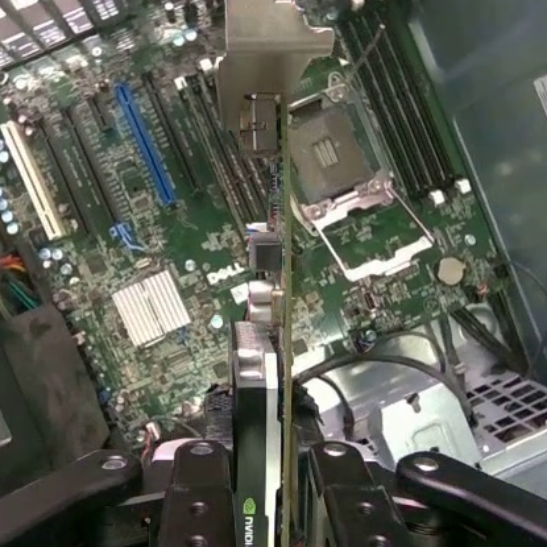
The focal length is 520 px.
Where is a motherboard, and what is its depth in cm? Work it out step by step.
Pixel: (116, 173)
Opposite edges: (20, 247), (429, 84)
Span in pixels = sqrt((429 - 20)^2 + (247 - 84)^2) = 440 px
Real span: about 30.4 cm
Depth = focal length * real span / span in pixels = 520 * 30.4 / 440 = 35.9 cm
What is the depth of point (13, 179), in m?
0.357
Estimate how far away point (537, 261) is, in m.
0.330
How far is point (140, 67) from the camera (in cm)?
35.7
